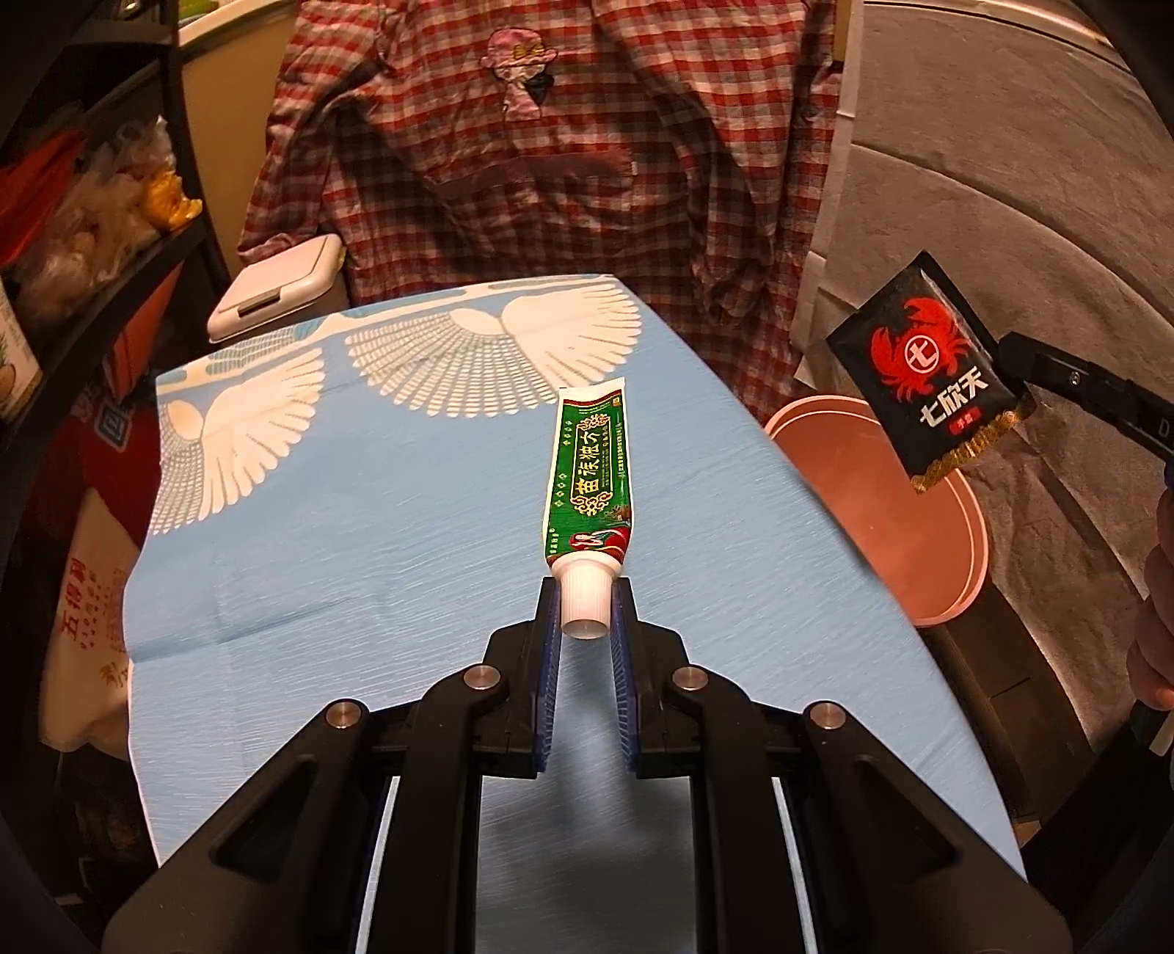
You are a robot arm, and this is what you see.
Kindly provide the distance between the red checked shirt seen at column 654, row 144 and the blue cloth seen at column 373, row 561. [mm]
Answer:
571
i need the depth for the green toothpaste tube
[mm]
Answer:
135
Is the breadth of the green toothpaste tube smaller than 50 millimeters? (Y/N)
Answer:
Y.
